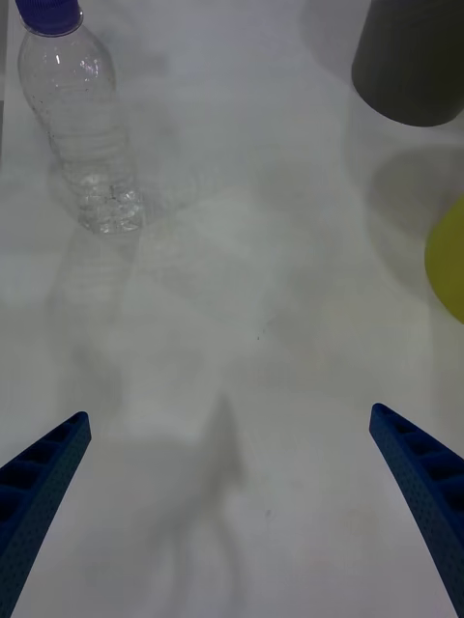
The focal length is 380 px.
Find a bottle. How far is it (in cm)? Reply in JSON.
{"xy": [70, 82], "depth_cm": 22.3}
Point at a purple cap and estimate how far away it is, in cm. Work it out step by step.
Pixel: (52, 17)
Opposite edges: (22, 17), (80, 17)
Span in the image = 80 − 22 = 58 px
True span ≈ 2.9 cm
Distance = focal length × true span ÷ span in the image = 380 × 2.9 ÷ 58 = 19.0 cm
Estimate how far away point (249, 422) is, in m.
0.321
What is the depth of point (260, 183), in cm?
41.6
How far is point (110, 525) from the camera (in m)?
0.281
